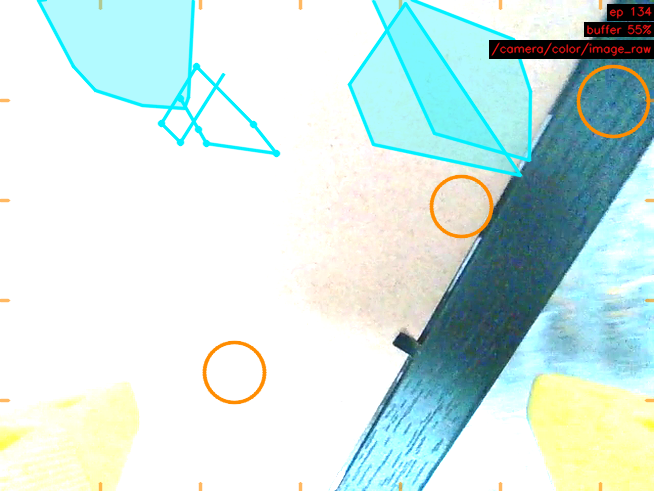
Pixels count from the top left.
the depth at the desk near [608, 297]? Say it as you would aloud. ten centimetres
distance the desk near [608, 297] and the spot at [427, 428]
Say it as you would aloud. six centimetres
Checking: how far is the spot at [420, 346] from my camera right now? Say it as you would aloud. twelve centimetres
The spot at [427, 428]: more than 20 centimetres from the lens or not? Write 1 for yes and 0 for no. 0
